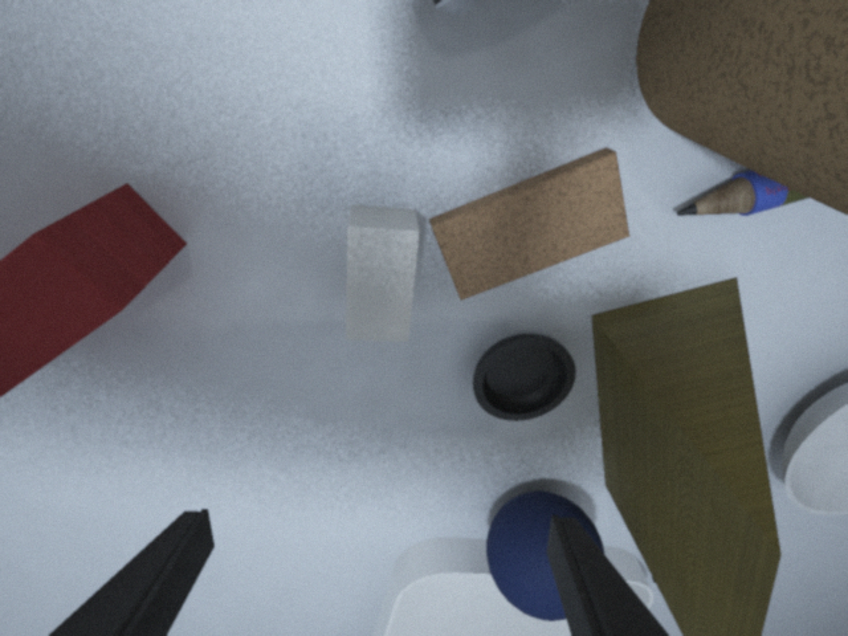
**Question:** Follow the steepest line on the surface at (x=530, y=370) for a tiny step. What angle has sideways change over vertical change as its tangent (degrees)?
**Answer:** 90 degrees

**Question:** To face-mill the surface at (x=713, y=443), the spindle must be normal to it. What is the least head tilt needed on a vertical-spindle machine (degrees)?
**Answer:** 90 degrees

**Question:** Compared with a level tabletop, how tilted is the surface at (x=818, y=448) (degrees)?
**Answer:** 1 degree

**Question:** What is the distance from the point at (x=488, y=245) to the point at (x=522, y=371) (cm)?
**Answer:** 8 cm

